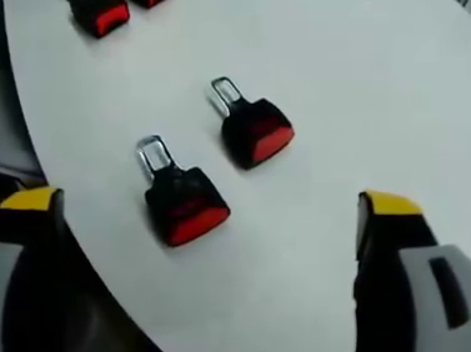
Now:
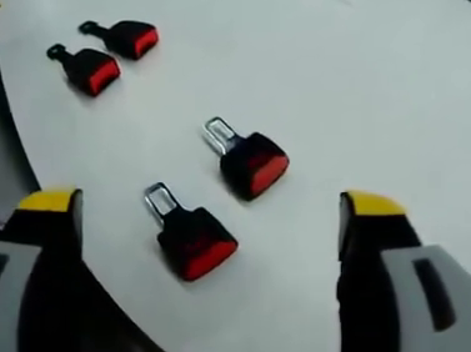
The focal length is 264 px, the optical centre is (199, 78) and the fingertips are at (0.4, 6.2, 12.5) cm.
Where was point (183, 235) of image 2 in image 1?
[173, 195]
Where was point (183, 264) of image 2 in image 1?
[168, 226]
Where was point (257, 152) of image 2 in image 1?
[263, 120]
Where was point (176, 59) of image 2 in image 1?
[188, 14]
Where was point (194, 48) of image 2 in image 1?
[208, 6]
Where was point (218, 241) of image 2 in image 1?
[209, 206]
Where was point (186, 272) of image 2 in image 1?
[171, 236]
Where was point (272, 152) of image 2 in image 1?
[279, 122]
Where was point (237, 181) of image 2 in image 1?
[238, 147]
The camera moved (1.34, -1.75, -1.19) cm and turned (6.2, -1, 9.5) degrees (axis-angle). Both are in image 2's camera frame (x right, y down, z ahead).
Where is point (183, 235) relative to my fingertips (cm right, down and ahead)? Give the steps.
Same point in image 1: (173, 195)
Lens distortion: too large to triangulate
Depth ≈ 17.3 cm
Right of the camera ≈ -1.2 cm
Down from the camera ≈ 11.8 cm
Offset = (right, down, depth) − fingertips = (-1.2, 11.8, 17.3) − (0.4, 6.2, 12.5) = (-1.6, 5.6, 4.8) cm
Between the fingers? no
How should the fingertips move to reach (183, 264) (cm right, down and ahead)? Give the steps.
Same point in image 1: (168, 226)
Lens distortion: too large to triangulate
Depth ≈ 15.7 cm
Right of the camera ≈ -1.2 cm
Down from the camera ≈ 13.5 cm
Offset = (right, down, depth) − fingertips = (-1.2, 13.5, 15.7) − (0.4, 6.2, 12.5) = (-1.6, 7.3, 3.2) cm
Between the fingers? no
